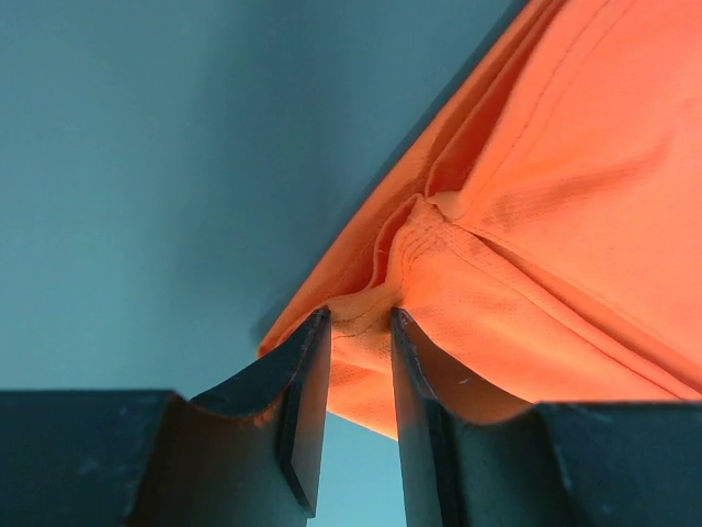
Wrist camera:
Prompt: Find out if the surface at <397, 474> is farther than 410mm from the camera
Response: no

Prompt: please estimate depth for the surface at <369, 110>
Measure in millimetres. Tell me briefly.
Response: About 127mm from the camera.

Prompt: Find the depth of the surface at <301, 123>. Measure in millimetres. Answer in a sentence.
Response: I'd estimate 128mm.

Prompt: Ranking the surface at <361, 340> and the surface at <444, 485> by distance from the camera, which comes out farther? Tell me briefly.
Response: The surface at <361, 340>.

